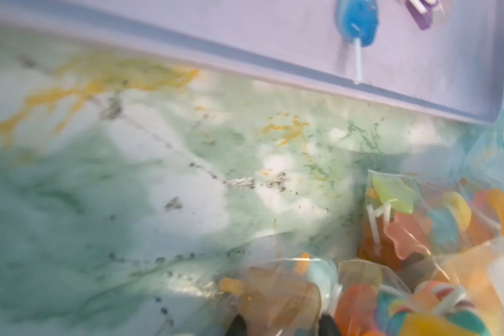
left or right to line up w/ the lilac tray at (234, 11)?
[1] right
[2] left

2

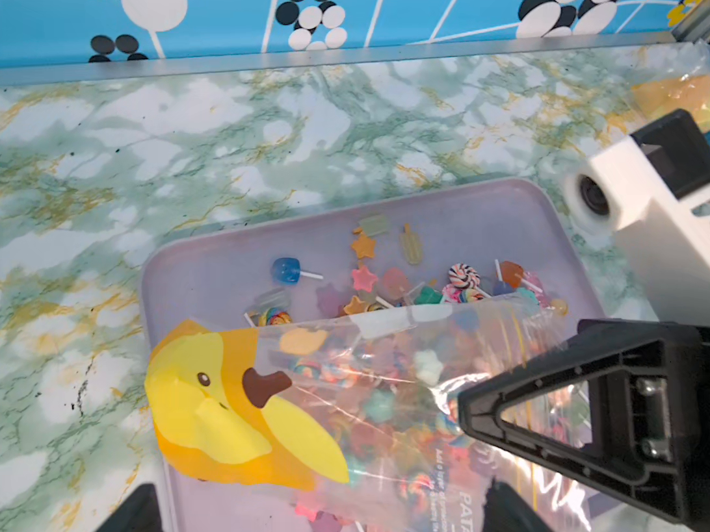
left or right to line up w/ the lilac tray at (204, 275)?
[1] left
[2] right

1

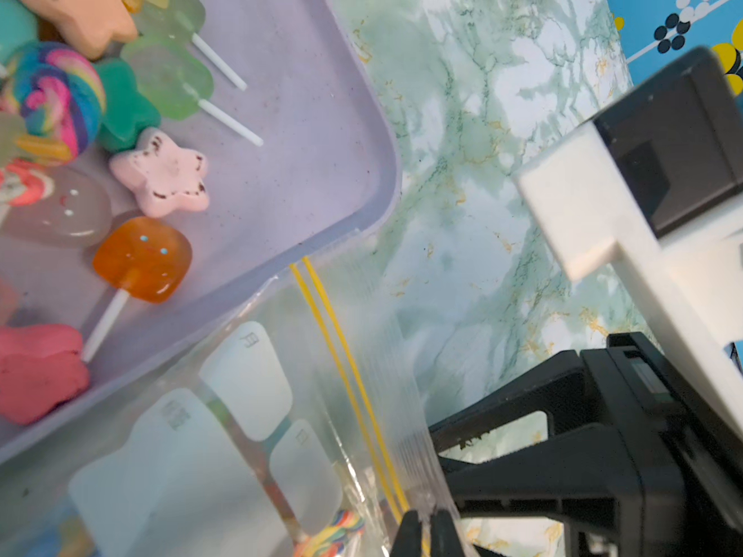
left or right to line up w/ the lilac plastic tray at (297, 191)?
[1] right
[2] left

2

